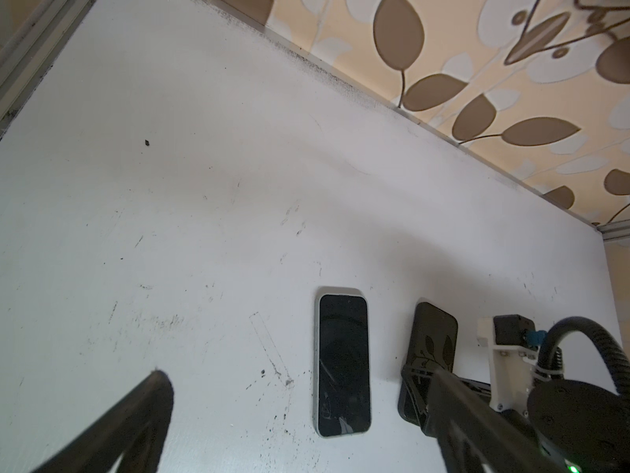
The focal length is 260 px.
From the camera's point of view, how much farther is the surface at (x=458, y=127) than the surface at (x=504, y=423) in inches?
18.7 in
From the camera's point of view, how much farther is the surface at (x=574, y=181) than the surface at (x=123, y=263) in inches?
14.1 in
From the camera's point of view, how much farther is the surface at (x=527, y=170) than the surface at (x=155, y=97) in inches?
11.8 in
